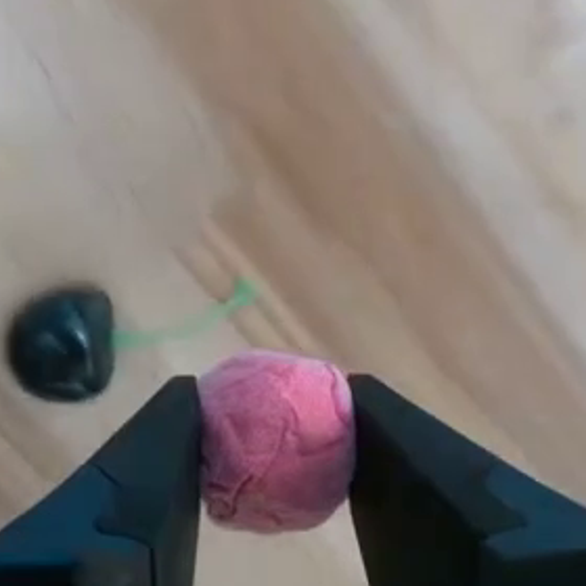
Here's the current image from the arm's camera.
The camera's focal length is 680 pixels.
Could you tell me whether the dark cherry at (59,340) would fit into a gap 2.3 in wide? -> yes
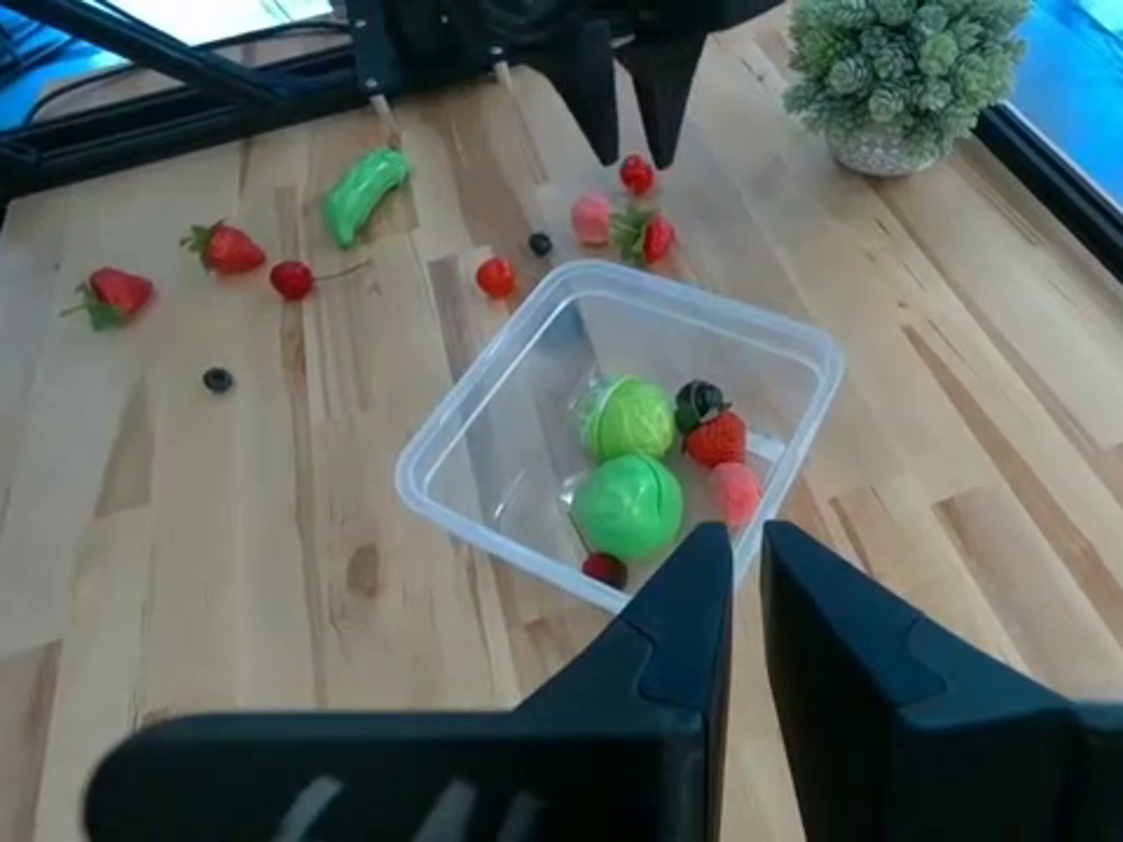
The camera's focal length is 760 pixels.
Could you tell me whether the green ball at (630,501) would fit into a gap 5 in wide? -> yes
